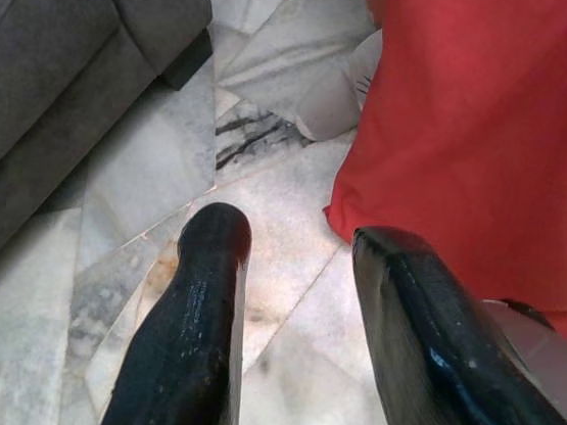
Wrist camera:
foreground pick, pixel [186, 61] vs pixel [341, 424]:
Pixel [341, 424]
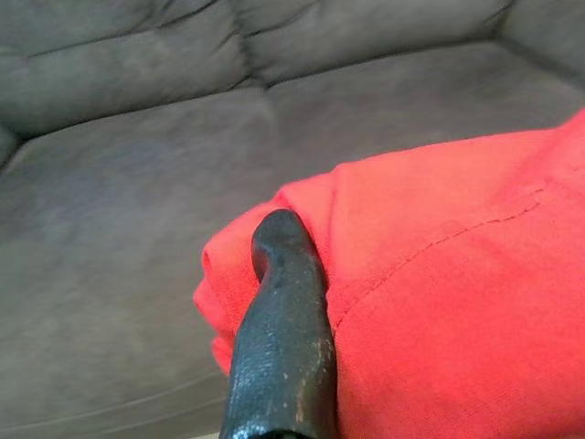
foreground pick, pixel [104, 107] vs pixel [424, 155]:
Pixel [424, 155]
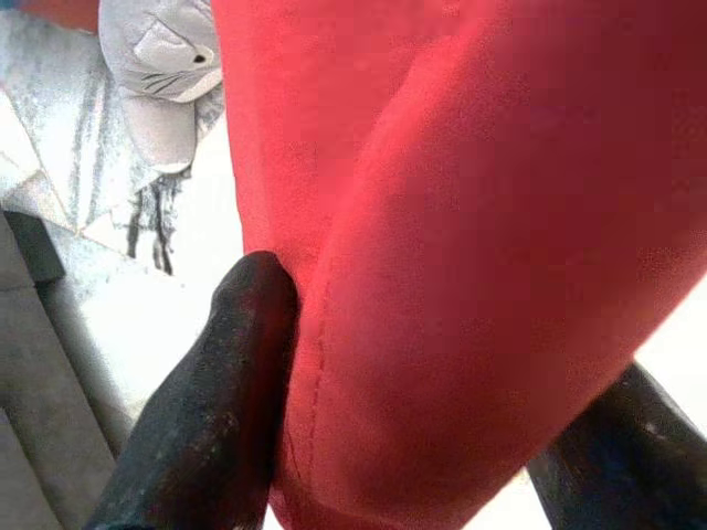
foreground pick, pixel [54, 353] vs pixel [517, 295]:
Pixel [517, 295]
